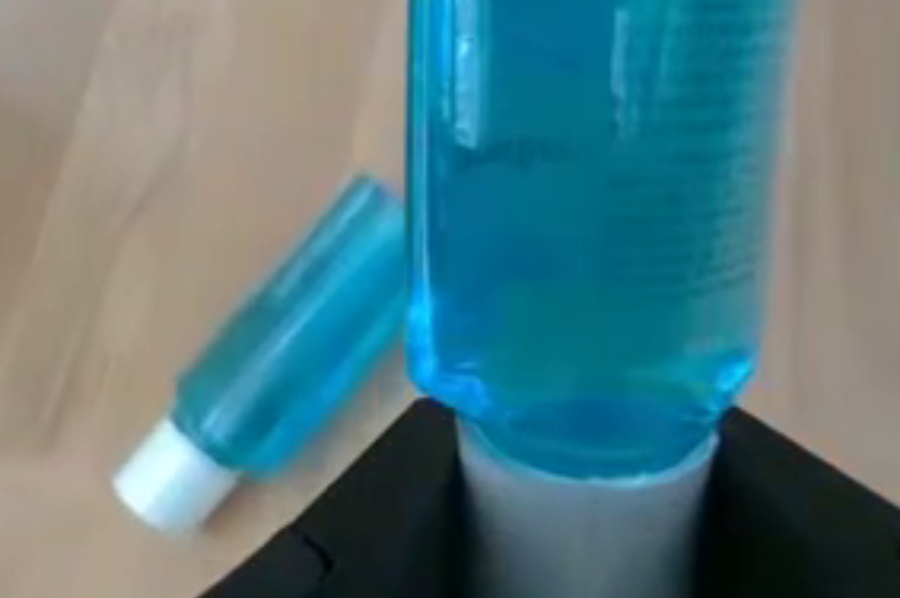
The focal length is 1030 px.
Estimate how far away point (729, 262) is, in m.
0.080
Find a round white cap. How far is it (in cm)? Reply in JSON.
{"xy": [176, 485], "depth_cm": 22.9}
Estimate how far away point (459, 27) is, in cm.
7.5
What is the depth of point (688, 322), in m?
0.079
